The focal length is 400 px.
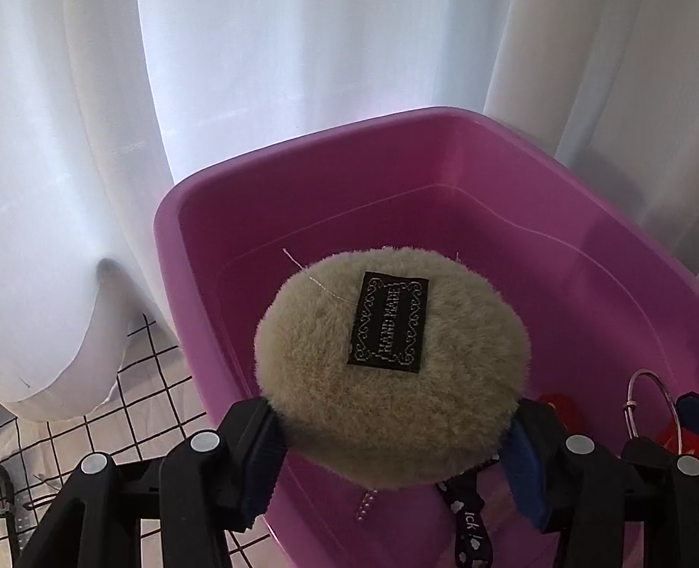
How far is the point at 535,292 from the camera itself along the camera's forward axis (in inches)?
11.31

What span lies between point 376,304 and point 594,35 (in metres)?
0.290

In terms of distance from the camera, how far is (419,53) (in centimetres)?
25.3

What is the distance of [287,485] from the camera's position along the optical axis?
118 millimetres

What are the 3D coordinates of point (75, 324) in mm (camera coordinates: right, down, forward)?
(-224, 35, 263)

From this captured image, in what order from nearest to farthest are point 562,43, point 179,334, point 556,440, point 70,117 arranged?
point 556,440, point 179,334, point 70,117, point 562,43

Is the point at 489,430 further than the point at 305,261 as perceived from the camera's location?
No

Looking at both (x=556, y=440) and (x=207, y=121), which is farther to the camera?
(x=207, y=121)

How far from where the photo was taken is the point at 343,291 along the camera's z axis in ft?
0.310

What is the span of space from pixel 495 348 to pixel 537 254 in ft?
0.715

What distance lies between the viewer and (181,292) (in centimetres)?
16.0

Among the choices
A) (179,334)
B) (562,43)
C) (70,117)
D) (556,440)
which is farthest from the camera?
(562,43)

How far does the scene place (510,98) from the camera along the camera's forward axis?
0.868 feet

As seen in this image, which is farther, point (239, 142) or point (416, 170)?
point (416, 170)

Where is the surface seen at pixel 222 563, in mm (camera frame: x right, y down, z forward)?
(-22, 46, 50)

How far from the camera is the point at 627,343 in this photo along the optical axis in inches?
8.82

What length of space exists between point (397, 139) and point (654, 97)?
0.241 meters

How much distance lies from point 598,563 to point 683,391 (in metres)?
0.238

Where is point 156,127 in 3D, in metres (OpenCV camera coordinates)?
(-0.110, -0.085, 0.189)

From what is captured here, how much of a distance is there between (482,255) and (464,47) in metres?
0.180

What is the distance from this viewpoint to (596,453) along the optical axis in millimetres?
68

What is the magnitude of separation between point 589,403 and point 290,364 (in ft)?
0.939

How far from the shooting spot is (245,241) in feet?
0.828
